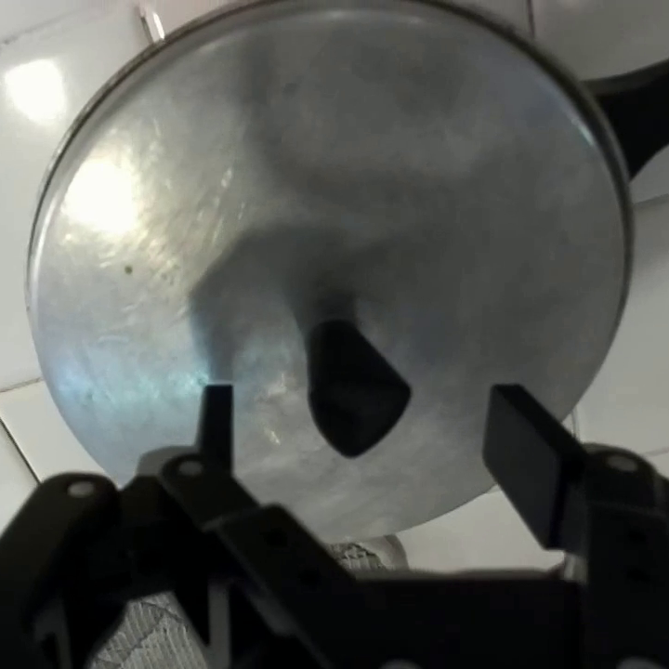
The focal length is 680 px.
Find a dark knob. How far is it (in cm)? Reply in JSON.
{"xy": [359, 393], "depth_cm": 15.0}
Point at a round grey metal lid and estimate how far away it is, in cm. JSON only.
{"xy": [342, 159], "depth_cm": 15.2}
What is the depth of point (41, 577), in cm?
9.3
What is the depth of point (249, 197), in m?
0.156
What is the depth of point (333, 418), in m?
0.153
